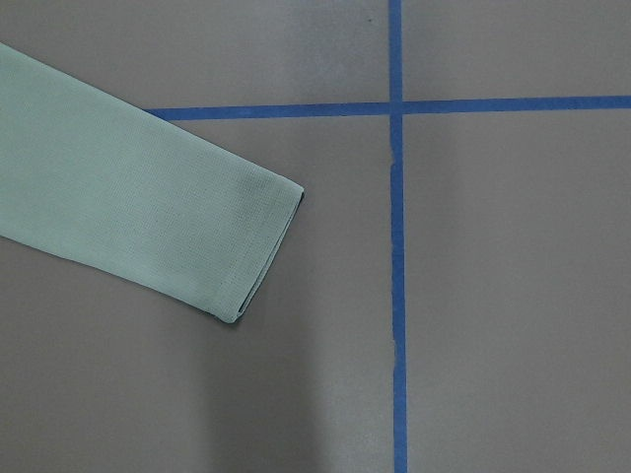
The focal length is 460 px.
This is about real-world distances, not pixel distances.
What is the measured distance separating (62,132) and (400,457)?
1.245 ft

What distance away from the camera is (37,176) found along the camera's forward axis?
37.9 centimetres

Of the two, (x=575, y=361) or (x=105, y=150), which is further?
(x=105, y=150)

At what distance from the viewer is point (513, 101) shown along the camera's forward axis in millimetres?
359

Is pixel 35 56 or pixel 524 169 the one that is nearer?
pixel 524 169

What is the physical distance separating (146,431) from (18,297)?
153 millimetres

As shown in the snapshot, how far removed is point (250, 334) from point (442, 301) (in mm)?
153

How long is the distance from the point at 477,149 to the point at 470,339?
149 millimetres

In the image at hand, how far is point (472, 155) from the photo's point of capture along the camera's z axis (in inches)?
14.16

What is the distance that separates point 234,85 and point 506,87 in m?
0.218

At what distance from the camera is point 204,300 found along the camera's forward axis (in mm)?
363

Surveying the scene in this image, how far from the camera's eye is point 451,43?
0.364 meters

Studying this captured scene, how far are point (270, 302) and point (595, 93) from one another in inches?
11.98

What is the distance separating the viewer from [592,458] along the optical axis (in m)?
0.345

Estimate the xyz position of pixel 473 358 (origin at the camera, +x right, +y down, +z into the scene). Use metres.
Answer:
(0.122, 0.096, 0.353)

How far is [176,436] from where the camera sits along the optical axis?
36.4 centimetres

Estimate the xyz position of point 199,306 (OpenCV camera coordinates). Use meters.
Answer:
(-0.093, 0.057, 0.363)

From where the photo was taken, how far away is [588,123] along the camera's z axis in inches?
13.99

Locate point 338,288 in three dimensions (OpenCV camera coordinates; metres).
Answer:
(0.017, 0.042, 0.362)

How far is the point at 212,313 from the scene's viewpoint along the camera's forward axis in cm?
36.0
